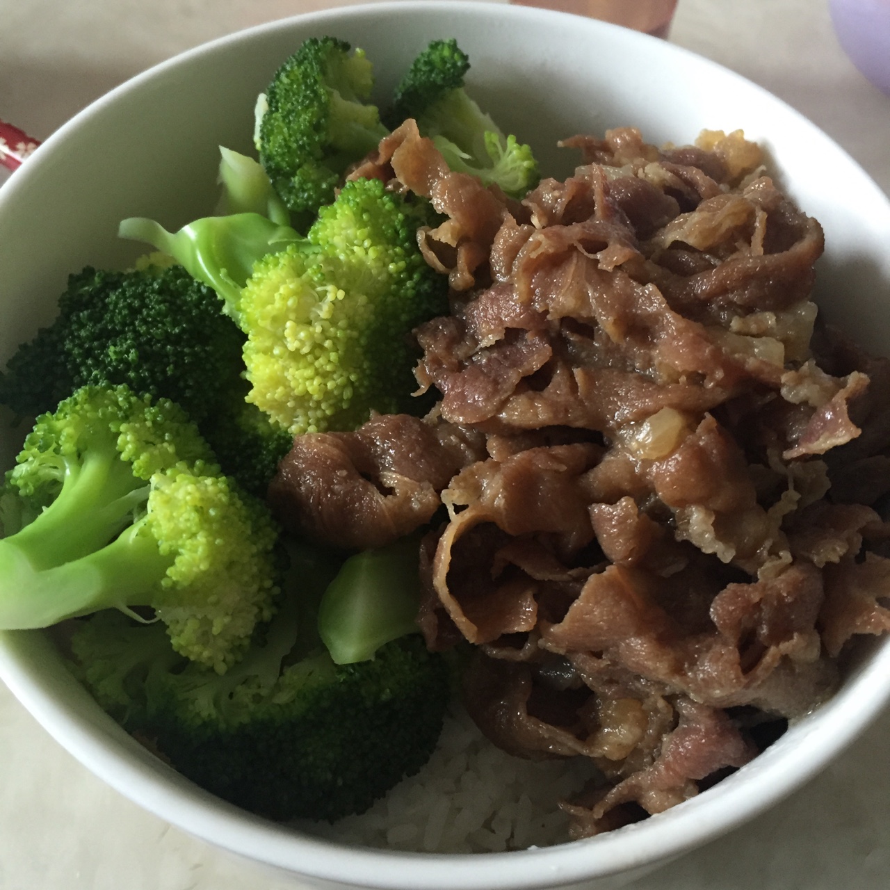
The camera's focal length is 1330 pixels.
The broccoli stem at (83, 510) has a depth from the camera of 22.4 cm.
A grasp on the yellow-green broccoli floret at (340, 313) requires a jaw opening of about 3.3 cm.
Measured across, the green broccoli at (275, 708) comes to 6.2 cm.
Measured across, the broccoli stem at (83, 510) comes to 1.2 cm.
